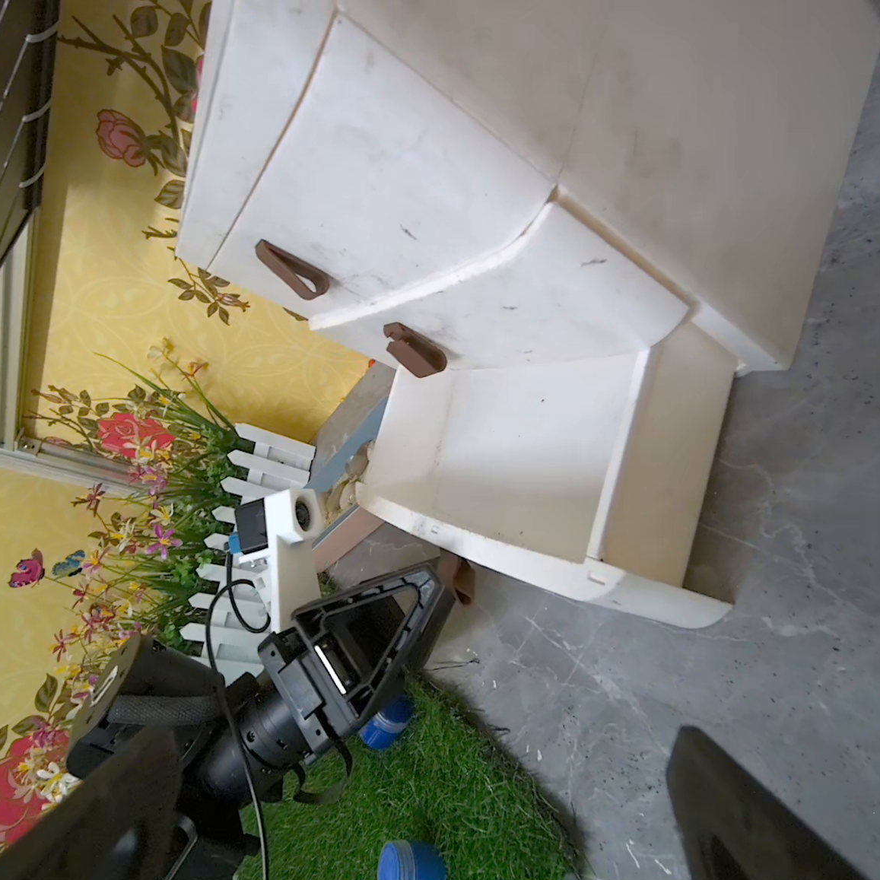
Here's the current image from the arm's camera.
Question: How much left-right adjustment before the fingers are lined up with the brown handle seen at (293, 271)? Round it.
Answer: It comes to 6 cm to the left.

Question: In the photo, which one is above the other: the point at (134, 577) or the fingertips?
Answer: In the photo, the point at (134, 577) is above the fingertips.

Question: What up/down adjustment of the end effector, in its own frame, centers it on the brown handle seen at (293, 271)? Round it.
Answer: Move the gripper 5 cm up.

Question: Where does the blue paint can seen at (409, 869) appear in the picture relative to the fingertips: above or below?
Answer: The blue paint can seen at (409, 869) appears below the fingertips in the picture.

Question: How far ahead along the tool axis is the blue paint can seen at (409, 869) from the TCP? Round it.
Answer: The blue paint can seen at (409, 869): 11 cm.

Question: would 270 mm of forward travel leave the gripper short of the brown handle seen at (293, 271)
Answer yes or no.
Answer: no

